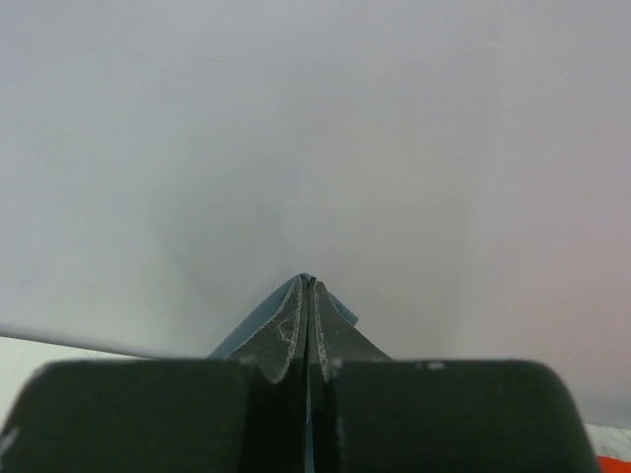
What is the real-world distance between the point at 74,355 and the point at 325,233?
0.715 ft

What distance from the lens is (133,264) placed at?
205 mm

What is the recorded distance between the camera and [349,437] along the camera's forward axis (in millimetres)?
31

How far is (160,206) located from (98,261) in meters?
0.061

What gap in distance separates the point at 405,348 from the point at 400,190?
0.440 feet

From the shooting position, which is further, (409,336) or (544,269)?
(409,336)

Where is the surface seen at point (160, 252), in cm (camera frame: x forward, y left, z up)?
(19.7, 7.9, -0.8)

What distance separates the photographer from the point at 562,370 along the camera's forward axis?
26.4cm

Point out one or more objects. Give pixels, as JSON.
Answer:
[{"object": "back wall", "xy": [297, 118]}]

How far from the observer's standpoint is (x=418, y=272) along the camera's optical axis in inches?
7.77

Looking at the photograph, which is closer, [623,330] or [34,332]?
[623,330]

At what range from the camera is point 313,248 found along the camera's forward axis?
7.43 inches

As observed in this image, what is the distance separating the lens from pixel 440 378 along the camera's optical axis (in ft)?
0.108

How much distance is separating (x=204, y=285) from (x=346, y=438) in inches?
7.69

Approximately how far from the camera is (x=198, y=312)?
0.777 ft

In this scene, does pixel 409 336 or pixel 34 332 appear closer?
pixel 409 336

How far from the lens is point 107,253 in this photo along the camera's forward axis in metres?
0.200

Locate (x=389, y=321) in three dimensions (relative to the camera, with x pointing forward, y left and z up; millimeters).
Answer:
(231, -46, -51)
